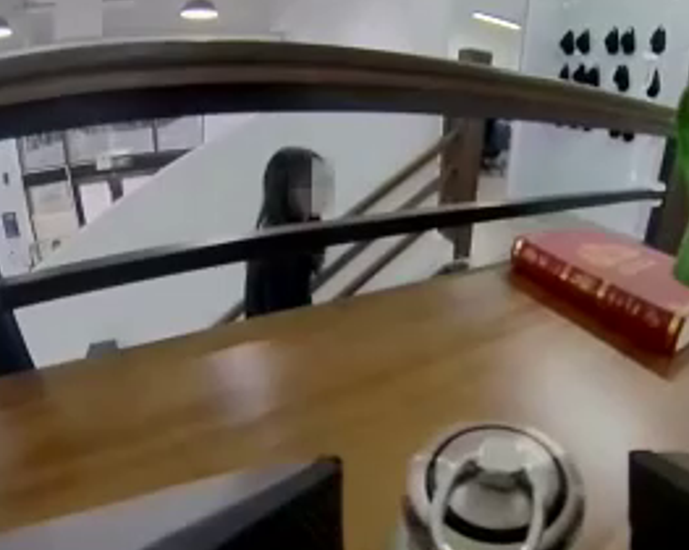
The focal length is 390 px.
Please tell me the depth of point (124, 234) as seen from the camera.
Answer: Roughly 177.2 centimetres.
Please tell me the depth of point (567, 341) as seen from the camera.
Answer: Roughly 36.1 centimetres.
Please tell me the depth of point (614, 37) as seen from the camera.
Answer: Roughly 262.4 centimetres.
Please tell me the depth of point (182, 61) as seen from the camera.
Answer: Roughly 39.8 centimetres.
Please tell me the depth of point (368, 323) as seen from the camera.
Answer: Roughly 43.2 centimetres.
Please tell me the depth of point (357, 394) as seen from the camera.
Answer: Roughly 33.1 centimetres.
